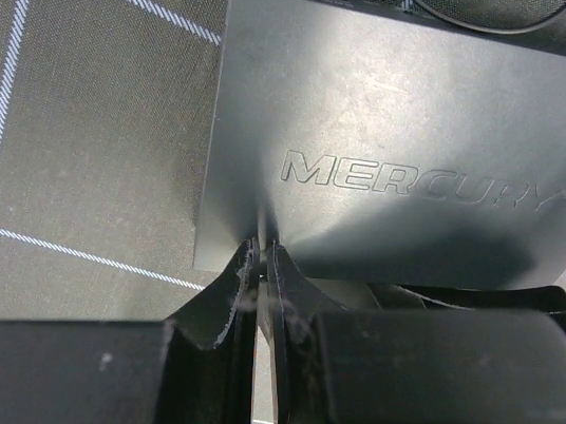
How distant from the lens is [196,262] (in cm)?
15.1

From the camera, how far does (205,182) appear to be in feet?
0.433

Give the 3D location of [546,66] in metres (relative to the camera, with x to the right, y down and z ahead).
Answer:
(0.078, -0.043, 0.122)

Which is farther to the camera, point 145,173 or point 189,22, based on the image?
point 145,173

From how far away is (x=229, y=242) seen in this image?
0.485 feet

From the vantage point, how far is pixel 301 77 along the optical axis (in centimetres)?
11.5

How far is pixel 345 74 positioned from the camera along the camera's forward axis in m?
0.116

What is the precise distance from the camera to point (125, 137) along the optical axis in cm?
14.6

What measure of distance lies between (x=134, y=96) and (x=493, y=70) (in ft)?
0.371

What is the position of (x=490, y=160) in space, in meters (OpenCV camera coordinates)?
(0.070, -0.017, 0.141)

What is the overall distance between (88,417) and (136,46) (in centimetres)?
12.3

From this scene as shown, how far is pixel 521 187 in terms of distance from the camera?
5.86 inches

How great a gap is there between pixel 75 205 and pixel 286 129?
0.306ft

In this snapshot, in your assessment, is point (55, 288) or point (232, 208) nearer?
point (232, 208)

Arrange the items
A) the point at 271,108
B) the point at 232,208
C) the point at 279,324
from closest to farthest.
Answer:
the point at 279,324, the point at 271,108, the point at 232,208

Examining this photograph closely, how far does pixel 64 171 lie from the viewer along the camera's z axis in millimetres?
151

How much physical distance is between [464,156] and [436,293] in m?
0.065

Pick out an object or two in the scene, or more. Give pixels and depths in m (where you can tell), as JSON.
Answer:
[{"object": "switch", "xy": [397, 145], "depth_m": 0.133}, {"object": "thin black wire", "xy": [482, 30]}]
